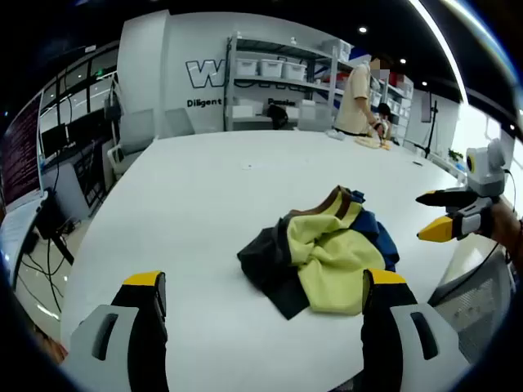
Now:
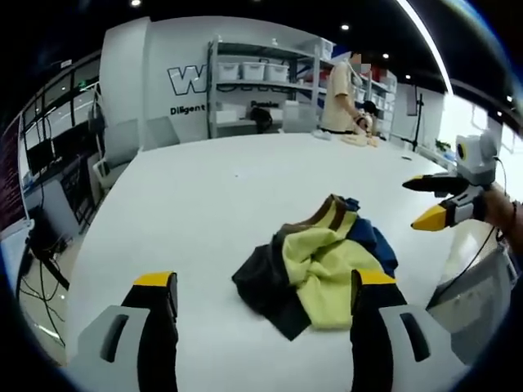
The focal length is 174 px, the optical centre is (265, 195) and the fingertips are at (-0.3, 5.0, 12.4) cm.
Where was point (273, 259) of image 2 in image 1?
[278, 240]
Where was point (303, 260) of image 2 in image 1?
[307, 242]
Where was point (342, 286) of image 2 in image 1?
[344, 273]
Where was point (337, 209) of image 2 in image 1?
[343, 199]
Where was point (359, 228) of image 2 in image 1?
[364, 220]
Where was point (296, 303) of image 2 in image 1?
[296, 283]
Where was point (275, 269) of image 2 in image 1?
[279, 249]
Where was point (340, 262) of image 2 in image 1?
[343, 249]
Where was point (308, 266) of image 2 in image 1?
[311, 250]
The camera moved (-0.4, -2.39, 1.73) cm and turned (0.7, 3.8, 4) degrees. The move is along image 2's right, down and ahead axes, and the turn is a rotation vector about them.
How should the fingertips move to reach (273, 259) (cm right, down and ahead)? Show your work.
In image 1: (278, 240)
Lens distortion: too large to triangulate
Estimated depth ≈ 22.1 cm
Right of the camera ≈ 1.1 cm
Down from the camera ≈ 8.5 cm
From the fingertips = (right, down, depth) - fingertips = (1.1, 8.5, 22.1) - (-0.3, 5.0, 12.4) = (1.4, 3.5, 9.7) cm
Would the fingertips close on that exact spot? no
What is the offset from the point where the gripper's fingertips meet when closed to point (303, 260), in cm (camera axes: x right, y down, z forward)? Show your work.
In image 1: (307, 242)
Lens distortion: too large to triangulate
Estimated depth ≈ 24.3 cm
Right of the camera ≈ 5.7 cm
Down from the camera ≈ 9.7 cm
From the fingertips = (right, down, depth) - fingertips = (5.7, 9.7, 24.3) - (-0.3, 5.0, 12.4) = (6.0, 4.7, 11.9) cm
Would the fingertips close on that exact spot? no
